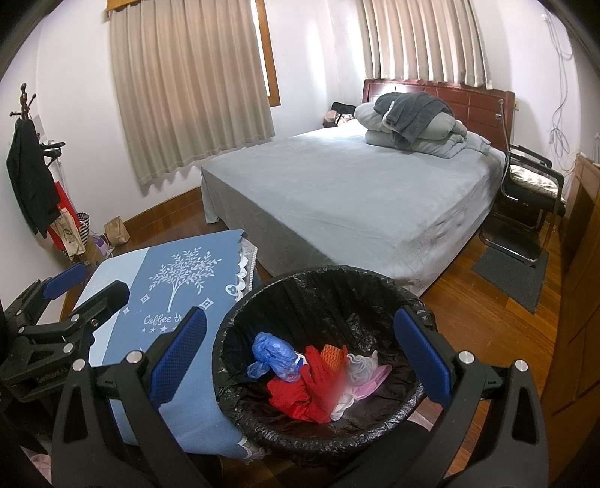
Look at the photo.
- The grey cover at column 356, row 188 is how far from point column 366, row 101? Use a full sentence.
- The distance separating point column 366, row 101 and the grey cover at column 356, row 188 is roughly 85.1 in.
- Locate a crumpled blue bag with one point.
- column 274, row 351
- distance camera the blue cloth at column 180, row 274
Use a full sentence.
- The range from the camera to the blue cloth at column 180, row 274 is 20.1 in.
